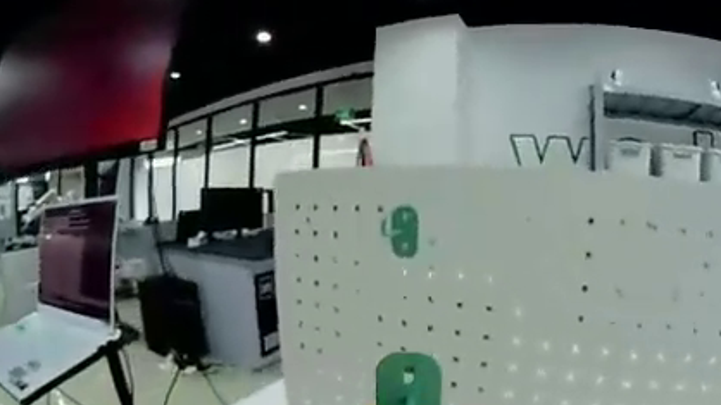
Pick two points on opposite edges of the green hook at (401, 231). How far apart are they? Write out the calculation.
Actual span ≈ 4.6 cm
Edge pixels: (401, 205), (401, 257)
Span in pixels = 257 − 205 = 52 px
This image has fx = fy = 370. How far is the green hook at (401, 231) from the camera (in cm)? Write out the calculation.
Depth = focal length × actual span ÷ span in pixels = 370 × 4.6 ÷ 52 = 32.7 cm
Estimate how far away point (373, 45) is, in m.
3.262
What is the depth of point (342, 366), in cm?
37.3
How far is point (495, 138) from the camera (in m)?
2.610
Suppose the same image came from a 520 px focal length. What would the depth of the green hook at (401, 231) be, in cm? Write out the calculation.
Depth = focal length × actual span ÷ span in pixels = 520 × 4.6 ÷ 52 = 46.0 cm
